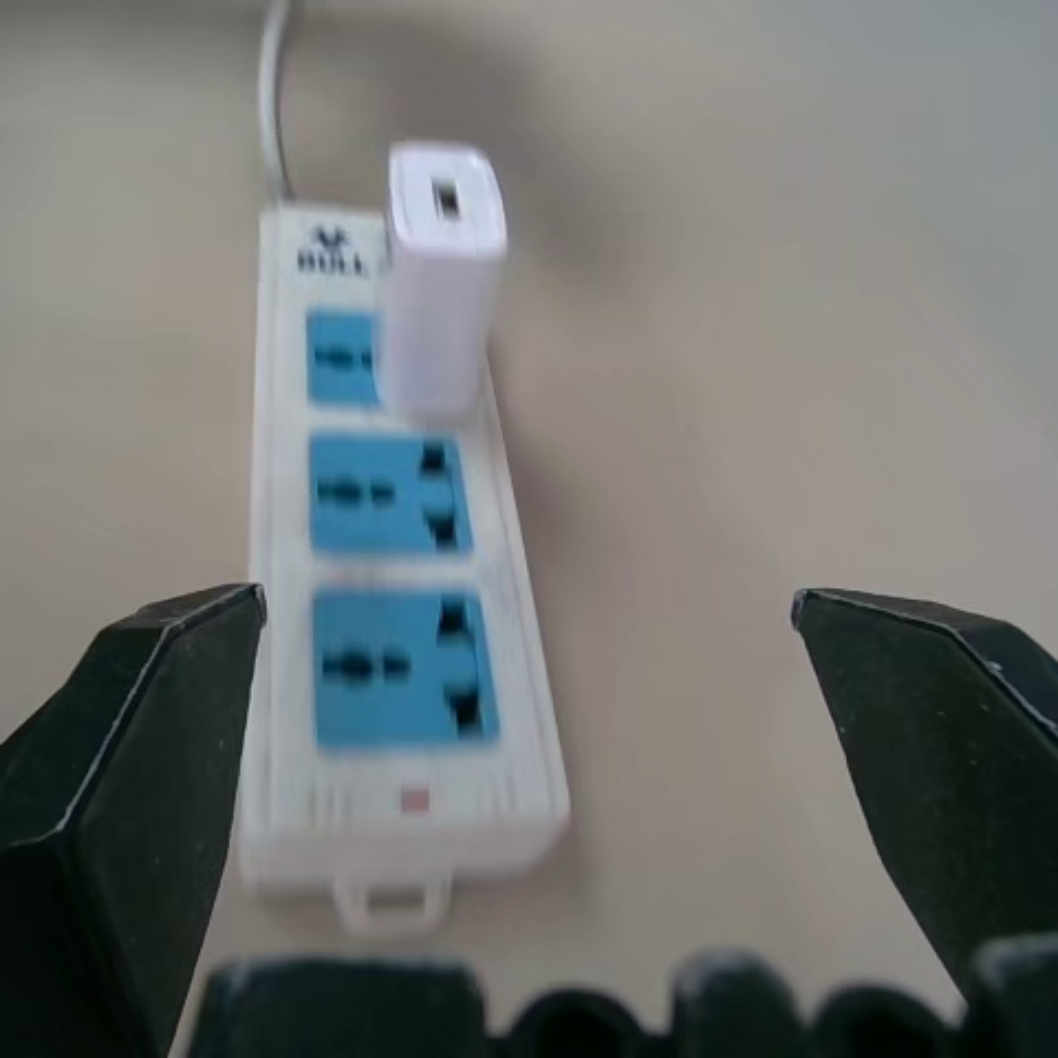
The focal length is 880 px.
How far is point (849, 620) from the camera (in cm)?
9.2
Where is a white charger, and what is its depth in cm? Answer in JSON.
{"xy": [439, 274], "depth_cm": 17.9}
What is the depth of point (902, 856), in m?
0.081
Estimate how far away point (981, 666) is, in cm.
7.1
